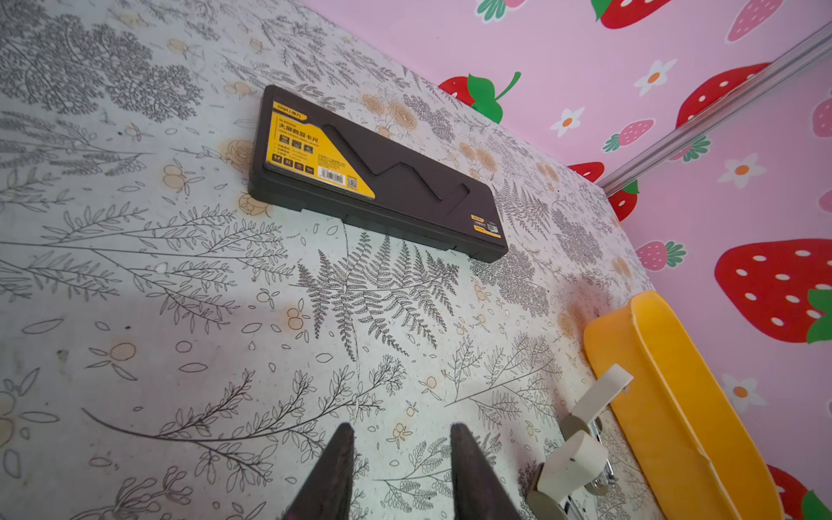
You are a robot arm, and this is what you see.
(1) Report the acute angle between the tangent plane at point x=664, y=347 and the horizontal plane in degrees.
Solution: 82°.
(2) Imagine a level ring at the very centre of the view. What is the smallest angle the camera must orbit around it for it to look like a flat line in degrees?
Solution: 44°.
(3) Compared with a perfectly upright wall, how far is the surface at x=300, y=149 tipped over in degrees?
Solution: 89°.
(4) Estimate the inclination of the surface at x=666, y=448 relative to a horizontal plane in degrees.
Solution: 77°.
